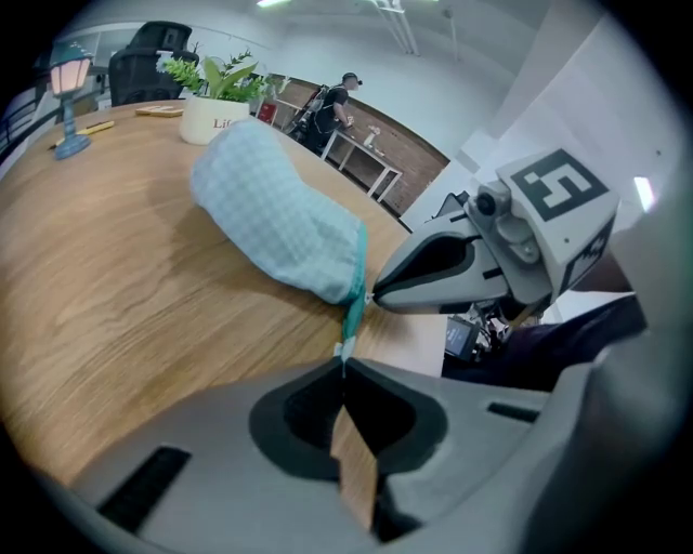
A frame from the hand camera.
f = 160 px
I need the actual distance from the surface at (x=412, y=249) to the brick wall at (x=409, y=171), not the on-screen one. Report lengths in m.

3.341 meters.

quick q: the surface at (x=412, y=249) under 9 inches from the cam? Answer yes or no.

Yes.

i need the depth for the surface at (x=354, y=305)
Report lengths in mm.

135 millimeters.

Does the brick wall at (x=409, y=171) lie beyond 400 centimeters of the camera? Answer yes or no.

No.

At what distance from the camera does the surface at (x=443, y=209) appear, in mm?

2014 millimeters.

